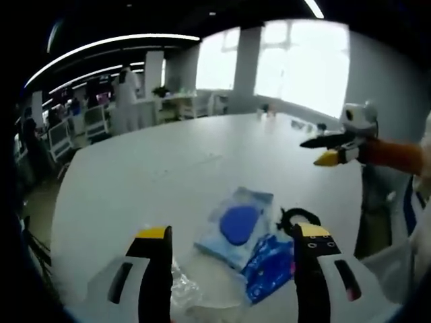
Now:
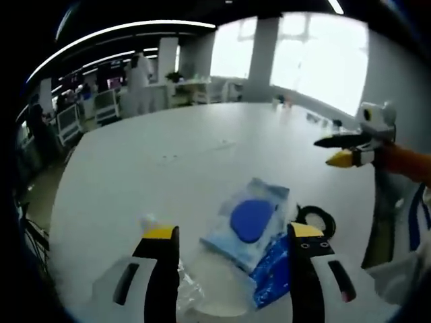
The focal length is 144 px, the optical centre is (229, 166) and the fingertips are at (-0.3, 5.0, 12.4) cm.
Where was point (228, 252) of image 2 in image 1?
[220, 253]
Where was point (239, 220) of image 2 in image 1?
[228, 225]
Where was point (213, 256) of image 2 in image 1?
[206, 258]
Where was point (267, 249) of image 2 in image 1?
[255, 249]
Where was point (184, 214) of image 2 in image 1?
[177, 222]
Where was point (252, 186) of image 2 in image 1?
[238, 194]
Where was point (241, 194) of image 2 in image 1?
[228, 202]
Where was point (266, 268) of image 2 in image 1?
[255, 266]
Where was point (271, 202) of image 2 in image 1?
[256, 208]
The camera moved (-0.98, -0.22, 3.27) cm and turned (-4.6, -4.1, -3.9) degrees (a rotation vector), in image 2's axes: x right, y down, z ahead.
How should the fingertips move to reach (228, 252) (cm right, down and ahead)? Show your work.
Same point in image 1: (220, 253)
Lens distortion: too large to triangulate
Depth ≈ 19.9 cm
Right of the camera ≈ 0.0 cm
Down from the camera ≈ 13.8 cm
Offset = (right, down, depth) − fingertips = (0.0, 13.8, 19.9) − (-0.3, 5.0, 12.4) = (0.3, 8.8, 7.5) cm
Between the fingers? no
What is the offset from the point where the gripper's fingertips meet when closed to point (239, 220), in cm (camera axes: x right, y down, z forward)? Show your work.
Same point in image 1: (228, 225)
Lens distortion: small
Corrected for the turn = (228, 225) rotated by (4.6, 4.1, 3.9) degrees = (235, 212)
Parallax in y = 212 − 220 = -8 px, too small to triangulate
Depth ≈ 26.5 cm
Right of the camera ≈ 2.0 cm
Down from the camera ≈ 10.6 cm
Offset = (right, down, depth) − fingertips = (2.0, 10.6, 26.5) − (-0.3, 5.0, 12.4) = (2.3, 5.6, 14.1) cm
Between the fingers? no
